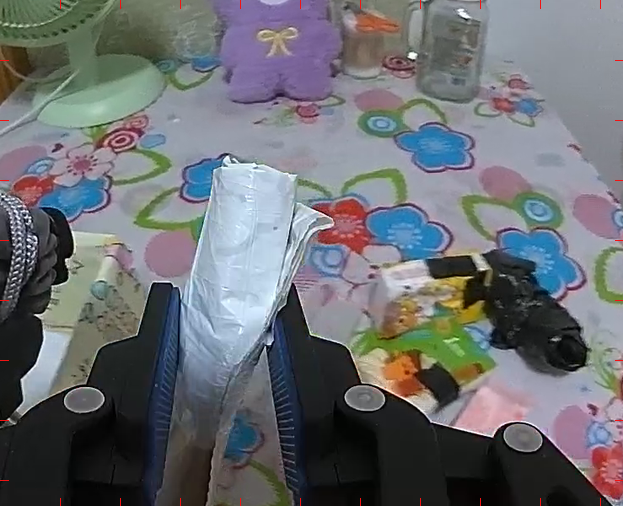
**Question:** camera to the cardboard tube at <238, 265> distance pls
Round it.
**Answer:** ~0.11 m

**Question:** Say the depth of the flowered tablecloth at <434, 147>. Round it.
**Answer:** ~0.51 m

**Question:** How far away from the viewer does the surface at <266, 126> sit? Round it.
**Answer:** ~0.53 m

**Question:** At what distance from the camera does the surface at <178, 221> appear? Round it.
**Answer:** ~0.42 m

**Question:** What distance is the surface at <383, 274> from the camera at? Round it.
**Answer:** ~0.32 m

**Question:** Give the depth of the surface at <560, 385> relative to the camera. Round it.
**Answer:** ~0.31 m

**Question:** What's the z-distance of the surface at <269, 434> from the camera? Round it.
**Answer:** ~0.29 m

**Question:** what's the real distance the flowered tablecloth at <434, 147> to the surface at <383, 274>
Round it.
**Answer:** ~0.24 m

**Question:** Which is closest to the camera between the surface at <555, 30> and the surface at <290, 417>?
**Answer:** the surface at <290, 417>

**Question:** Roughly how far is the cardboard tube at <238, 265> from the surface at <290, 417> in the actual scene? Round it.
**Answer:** ~0.04 m

